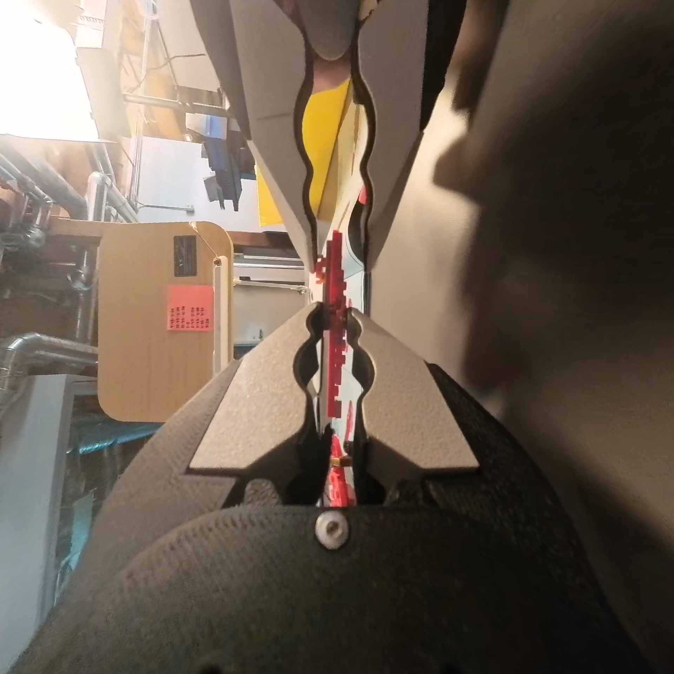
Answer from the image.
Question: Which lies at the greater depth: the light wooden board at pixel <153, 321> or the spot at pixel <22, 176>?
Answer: The spot at pixel <22, 176>.

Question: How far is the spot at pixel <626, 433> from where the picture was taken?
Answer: 6.8 centimetres.

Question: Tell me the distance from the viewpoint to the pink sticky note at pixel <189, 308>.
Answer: 48.1 centimetres.

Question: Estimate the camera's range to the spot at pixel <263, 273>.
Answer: 437.6 centimetres.

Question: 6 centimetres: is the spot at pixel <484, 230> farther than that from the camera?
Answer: Yes.

